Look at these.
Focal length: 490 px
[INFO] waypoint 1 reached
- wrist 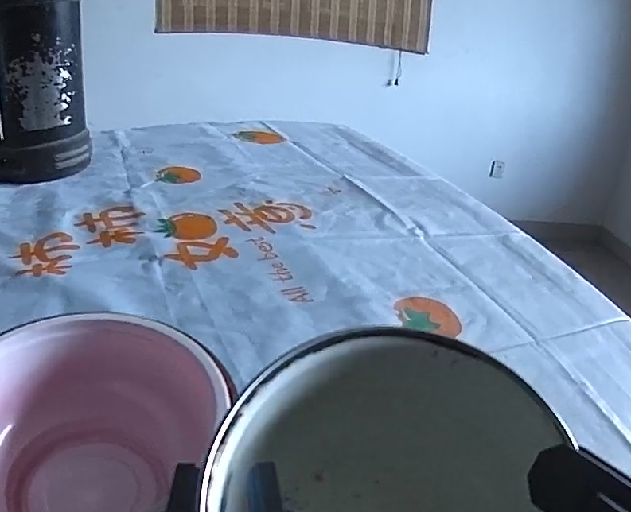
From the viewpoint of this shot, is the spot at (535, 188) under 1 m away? No.
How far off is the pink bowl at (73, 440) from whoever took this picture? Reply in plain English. The pink bowl at (73, 440) lies at roughly 0.185 m from the camera.
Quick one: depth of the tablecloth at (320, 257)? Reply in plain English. The tablecloth at (320, 257) is at a depth of 0.410 m.
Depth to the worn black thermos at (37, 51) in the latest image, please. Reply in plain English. The picture puts the worn black thermos at (37, 51) in the latest image at a depth of 0.451 m.
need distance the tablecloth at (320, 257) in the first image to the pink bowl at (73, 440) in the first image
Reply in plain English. The tablecloth at (320, 257) in the first image and the pink bowl at (73, 440) in the first image sit about 0.263 m from each other.
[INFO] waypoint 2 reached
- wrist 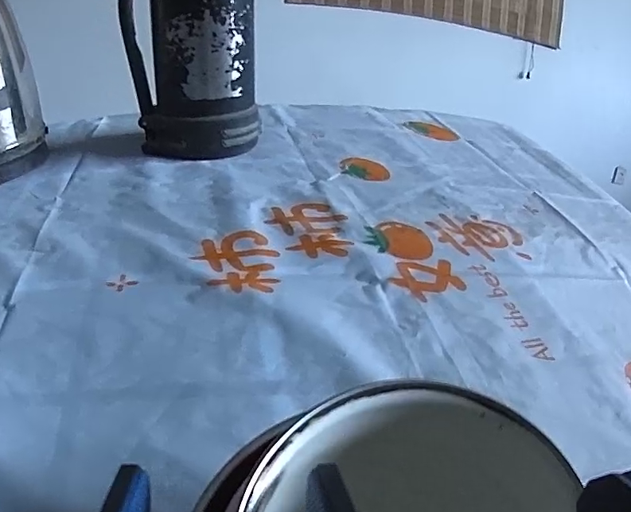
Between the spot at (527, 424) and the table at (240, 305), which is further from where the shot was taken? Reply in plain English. Looking at the table at (240, 305) and the spot at (527, 424), the one further back is the table at (240, 305).
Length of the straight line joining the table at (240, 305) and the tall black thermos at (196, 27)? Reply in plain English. Going straight from the table at (240, 305) to the tall black thermos at (196, 27) covers 0.300 m.
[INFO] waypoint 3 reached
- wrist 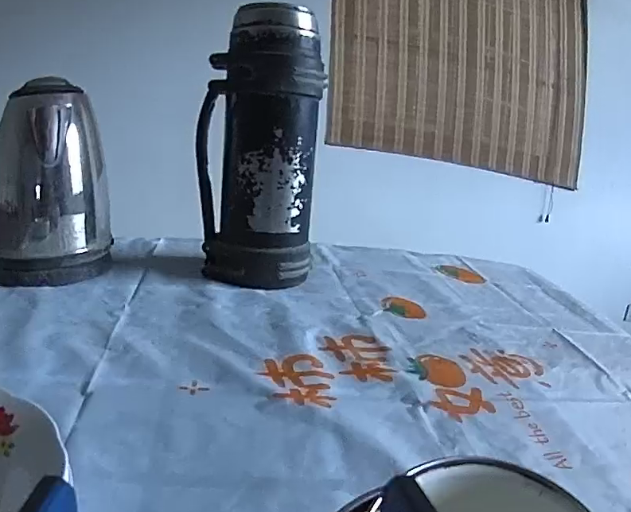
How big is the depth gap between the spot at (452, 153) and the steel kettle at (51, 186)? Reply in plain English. The distance from the camera to the spot at (452, 153) minus the distance to the steel kettle at (51, 186) comes out to 1.445 m.
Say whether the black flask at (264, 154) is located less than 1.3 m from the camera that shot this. Yes.
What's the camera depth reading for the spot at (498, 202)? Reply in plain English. The z-distance from the camera to the spot at (498, 202) is 2.003 m.
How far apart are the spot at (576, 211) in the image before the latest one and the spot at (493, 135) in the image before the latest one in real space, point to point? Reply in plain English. The 3D distance between the spot at (576, 211) in the image before the latest one and the spot at (493, 135) in the image before the latest one comes to 0.259 m.
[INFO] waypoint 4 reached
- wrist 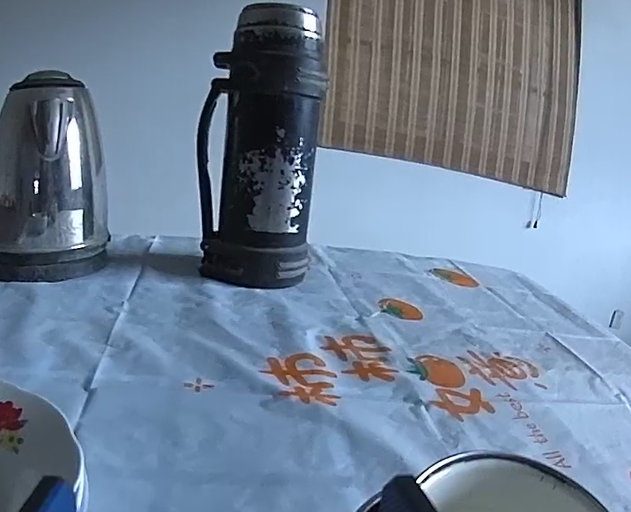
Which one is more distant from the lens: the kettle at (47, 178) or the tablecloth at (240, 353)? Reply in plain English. Depth comparison of the kettle at (47, 178) and the tablecloth at (240, 353): the farther is the kettle.
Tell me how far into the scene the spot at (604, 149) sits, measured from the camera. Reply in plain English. From the lens, the spot at (604, 149) is about 2.052 m away.
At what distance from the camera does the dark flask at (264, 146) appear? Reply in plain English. From where the picture was taken, the dark flask at (264, 146) is about 0.524 m away.
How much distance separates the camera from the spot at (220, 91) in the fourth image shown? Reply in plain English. From the lens, the spot at (220, 91) in the fourth image shown is about 0.529 m away.
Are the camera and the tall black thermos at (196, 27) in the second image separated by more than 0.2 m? Yes.
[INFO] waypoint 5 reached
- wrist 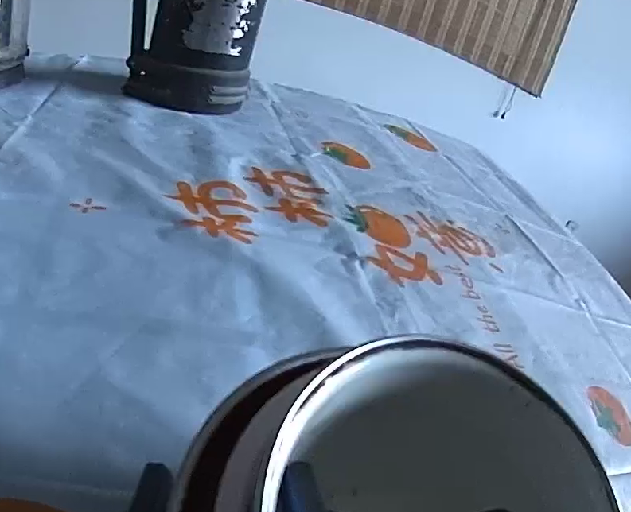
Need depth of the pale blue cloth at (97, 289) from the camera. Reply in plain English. The distance from the camera to the pale blue cloth at (97, 289) comes out to 0.208 m.
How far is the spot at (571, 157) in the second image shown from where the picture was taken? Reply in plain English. From the lens, the spot at (571, 157) in the second image shown is about 2.125 m away.
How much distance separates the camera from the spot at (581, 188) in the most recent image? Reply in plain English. The spot at (581, 188) in the most recent image is at a depth of 2.288 m.
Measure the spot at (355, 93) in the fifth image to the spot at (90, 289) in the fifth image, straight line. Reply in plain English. Taking depth into account, the spot at (355, 93) in the fifth image and the spot at (90, 289) in the fifth image are 1.793 m apart.
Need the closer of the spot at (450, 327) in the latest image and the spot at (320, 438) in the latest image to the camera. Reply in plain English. Comparing the spot at (450, 327) in the latest image with the spot at (320, 438) in the latest image, the nearer to the camera is the spot at (320, 438) in the latest image.
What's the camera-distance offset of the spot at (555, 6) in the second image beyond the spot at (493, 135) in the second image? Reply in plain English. The front-to-back separation from the spot at (493, 135) in the second image back to the spot at (555, 6) in the second image is 1.006 m.
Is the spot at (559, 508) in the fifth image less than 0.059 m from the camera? No.
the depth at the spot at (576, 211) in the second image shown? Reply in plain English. The range from the camera to the spot at (576, 211) in the second image shown is 0.508 m.
